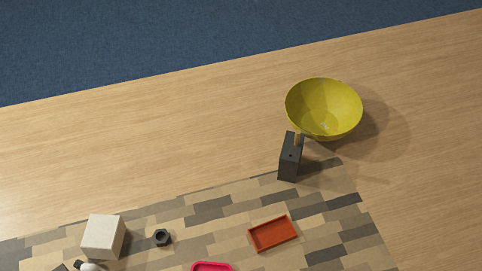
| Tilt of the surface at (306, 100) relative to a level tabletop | 45° |
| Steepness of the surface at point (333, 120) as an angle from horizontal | 1° |
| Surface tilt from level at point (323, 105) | 39° |
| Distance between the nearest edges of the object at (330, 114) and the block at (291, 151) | 1 centimetre |
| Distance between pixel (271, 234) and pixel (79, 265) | 31 centimetres |
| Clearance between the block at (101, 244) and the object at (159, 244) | 5 centimetres |
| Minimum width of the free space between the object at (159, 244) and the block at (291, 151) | 21 centimetres |
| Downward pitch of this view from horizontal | 52° |
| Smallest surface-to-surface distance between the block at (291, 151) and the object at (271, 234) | 7 centimetres |
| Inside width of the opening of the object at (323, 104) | 14 centimetres |
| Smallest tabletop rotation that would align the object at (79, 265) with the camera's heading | 63° |
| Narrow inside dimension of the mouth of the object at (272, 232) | 4 centimetres |
